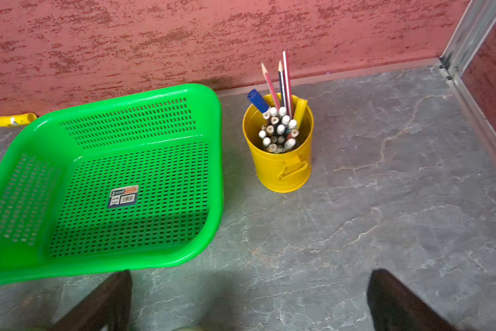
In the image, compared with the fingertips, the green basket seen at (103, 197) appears higher.
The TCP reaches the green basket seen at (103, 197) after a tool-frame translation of 261 millimetres to the left, 194 millimetres down and 300 millimetres forward.
